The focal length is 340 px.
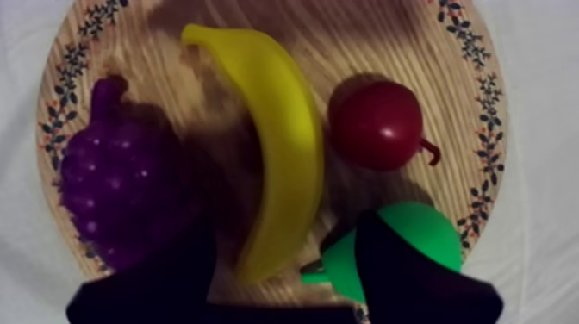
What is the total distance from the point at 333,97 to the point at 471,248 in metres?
0.14

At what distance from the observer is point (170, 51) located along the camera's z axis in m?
0.17

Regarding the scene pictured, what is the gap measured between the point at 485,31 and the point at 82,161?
0.24 m

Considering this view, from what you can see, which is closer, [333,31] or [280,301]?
[333,31]

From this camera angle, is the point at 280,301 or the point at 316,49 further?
the point at 280,301

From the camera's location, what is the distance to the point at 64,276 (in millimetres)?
180

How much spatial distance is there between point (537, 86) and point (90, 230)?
31.0 centimetres

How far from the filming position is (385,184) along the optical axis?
0.20m

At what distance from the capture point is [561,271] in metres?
0.26

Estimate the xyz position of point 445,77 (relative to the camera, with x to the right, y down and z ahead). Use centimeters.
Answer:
(9.1, -5.4, 19.0)

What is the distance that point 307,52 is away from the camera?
18.1 centimetres

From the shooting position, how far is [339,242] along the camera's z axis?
18.6 centimetres

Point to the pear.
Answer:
(421,238)

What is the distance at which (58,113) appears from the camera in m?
0.16

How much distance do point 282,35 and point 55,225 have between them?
18.7cm

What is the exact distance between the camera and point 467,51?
186 mm

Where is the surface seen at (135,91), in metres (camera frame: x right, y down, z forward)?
(-0.092, -0.040, 0.170)
